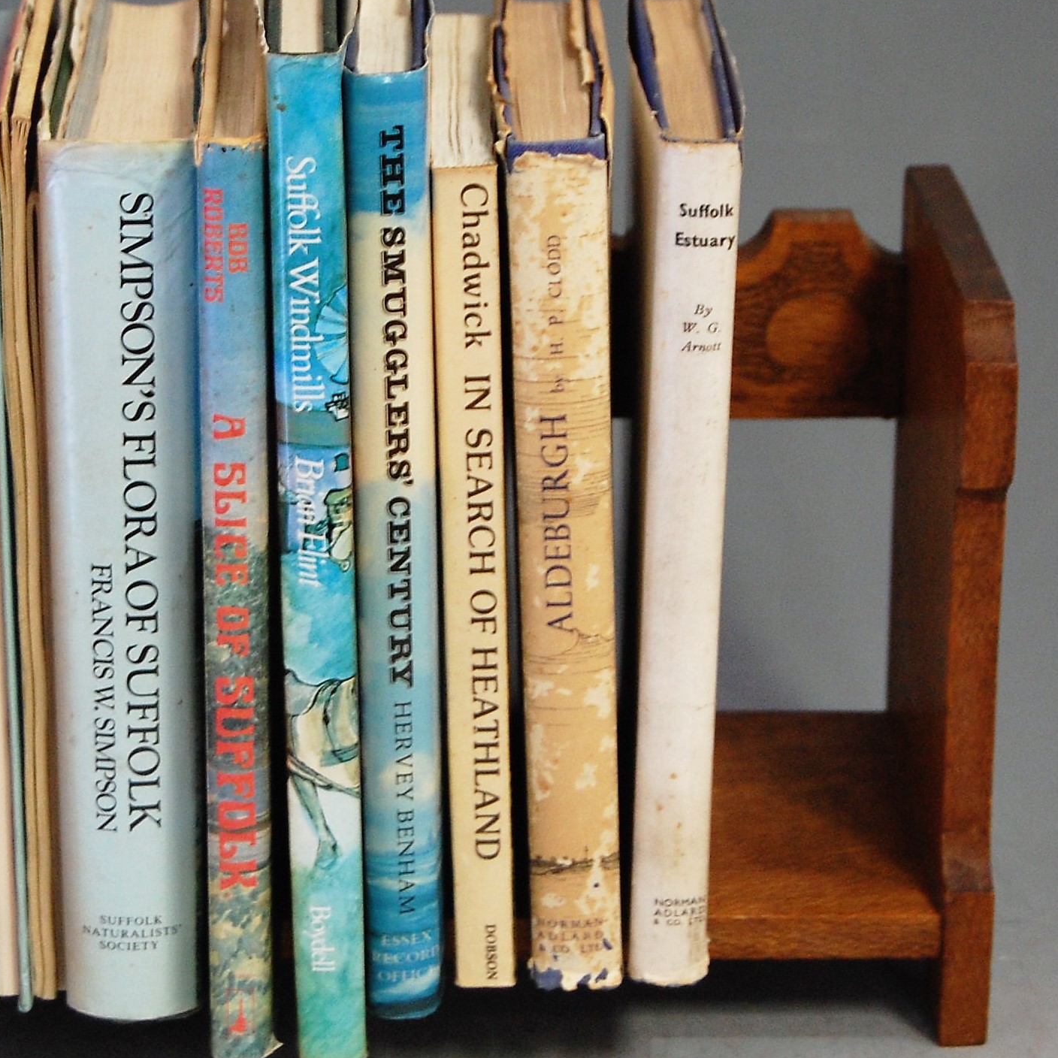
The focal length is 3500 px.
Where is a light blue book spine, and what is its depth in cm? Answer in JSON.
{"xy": [315, 552], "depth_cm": 77.2}
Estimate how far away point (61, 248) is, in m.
0.767
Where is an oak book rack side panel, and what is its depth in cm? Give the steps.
Location: (930, 751)
Edge pixels: (917, 167), (938, 1035)
Apparent size = sqrt((938 - 917)^2 + (1035 - 167)^2) = 868 px
True size: about 21.3 cm
Depth = focal length * true size / apparent size = 3500 * 21.3 / 868 = 85.9 cm
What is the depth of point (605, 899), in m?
0.815
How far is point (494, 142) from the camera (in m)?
0.775
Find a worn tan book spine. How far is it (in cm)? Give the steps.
Location: (563, 566)
Edge pixels: (556, 157), (577, 982)
Apparent size = sqrt((577 - 556)^2 + (982 - 157)^2) = 825 px
True size: about 18.7 cm
Depth = focal length * true size / apparent size = 3500 * 18.7 / 825 = 79.3 cm
